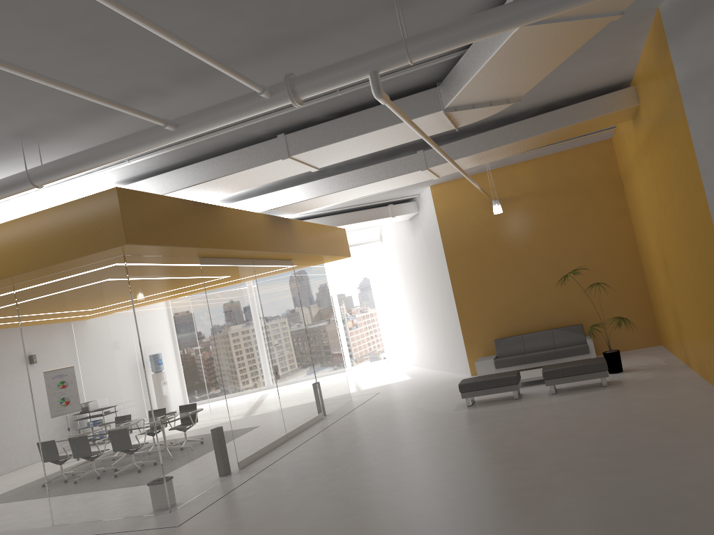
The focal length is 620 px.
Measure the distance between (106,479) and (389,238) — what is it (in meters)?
12.2

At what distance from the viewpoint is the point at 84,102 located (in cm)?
602

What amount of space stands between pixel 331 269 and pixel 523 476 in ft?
52.8

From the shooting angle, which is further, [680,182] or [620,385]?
[620,385]

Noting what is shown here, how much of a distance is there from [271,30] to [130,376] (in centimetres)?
475

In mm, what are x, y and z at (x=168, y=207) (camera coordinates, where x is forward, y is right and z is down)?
(8177, -2494, -798)

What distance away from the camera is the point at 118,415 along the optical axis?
311 inches

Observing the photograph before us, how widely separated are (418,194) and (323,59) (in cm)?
930

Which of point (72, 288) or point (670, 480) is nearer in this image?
point (670, 480)

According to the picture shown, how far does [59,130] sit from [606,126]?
8.00 meters

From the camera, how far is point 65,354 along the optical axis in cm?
818

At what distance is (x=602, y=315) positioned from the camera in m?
13.3

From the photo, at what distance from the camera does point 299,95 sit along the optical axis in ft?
18.3

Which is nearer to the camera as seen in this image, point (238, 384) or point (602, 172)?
point (238, 384)

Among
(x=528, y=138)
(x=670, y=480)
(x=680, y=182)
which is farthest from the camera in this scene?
(x=528, y=138)

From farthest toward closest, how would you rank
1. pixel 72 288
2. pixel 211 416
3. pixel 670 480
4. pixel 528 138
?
pixel 528 138, pixel 211 416, pixel 72 288, pixel 670 480

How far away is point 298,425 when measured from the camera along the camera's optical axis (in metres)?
11.4

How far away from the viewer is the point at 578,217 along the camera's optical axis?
13422mm

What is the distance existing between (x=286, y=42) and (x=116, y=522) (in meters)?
6.13

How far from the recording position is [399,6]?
541 centimetres

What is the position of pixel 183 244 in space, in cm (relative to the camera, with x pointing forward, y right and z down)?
(831, -234, -31)

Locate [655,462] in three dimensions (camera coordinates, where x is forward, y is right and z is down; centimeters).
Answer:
(586, 283, 185)

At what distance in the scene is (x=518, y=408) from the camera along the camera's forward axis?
31.4 feet
